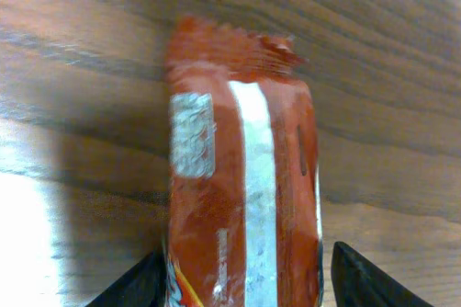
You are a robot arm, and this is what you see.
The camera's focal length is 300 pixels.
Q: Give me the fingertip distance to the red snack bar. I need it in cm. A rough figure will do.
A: 2 cm
